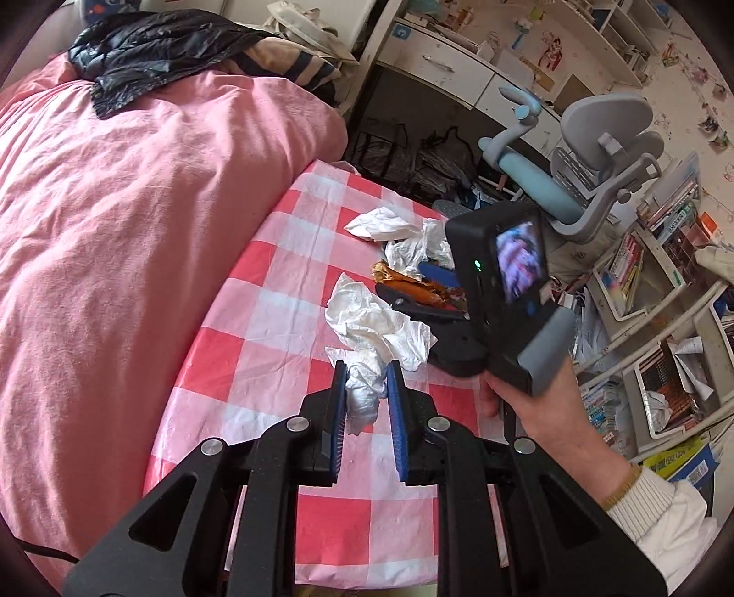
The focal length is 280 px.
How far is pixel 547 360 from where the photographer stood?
0.148 metres

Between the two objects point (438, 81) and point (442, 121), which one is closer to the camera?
point (438, 81)

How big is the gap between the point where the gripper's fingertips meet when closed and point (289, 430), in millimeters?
59

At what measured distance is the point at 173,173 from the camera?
8.19 inches

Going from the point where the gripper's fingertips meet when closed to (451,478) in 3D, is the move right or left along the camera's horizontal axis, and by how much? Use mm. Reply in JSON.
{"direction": "right", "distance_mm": 21}

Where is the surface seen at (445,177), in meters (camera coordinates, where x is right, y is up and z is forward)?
(0.420, 0.636, 1.348)

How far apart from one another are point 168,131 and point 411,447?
1.300 feet

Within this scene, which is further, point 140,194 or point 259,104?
point 259,104

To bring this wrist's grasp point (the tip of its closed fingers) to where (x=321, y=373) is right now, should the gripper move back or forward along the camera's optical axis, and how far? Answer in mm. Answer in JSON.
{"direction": "forward", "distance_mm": 92}

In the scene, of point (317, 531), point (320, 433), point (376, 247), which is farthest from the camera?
point (376, 247)

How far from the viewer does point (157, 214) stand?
0.615ft

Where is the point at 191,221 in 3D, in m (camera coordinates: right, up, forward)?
(-0.159, 0.071, 0.217)

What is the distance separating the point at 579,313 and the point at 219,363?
3.668 ft

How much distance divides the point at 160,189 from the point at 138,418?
0.194m

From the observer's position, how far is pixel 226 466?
0.204 ft

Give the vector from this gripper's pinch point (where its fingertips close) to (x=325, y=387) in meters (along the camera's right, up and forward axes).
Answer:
(-0.032, -0.035, 0.086)

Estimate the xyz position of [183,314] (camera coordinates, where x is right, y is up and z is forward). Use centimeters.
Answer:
(-14.4, -1.3, 19.2)

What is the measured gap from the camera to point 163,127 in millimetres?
247

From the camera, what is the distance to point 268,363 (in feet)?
0.682

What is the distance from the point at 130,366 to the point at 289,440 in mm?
156

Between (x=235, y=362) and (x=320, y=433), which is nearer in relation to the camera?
(x=320, y=433)

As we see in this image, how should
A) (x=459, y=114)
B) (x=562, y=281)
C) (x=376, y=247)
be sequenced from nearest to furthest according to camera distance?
1. (x=376, y=247)
2. (x=562, y=281)
3. (x=459, y=114)

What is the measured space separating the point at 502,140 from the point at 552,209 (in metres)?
0.236

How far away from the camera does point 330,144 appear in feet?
1.546

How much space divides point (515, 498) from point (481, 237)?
0.405 ft

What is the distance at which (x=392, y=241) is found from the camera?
1.055ft

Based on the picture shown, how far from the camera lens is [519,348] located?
0.506 ft
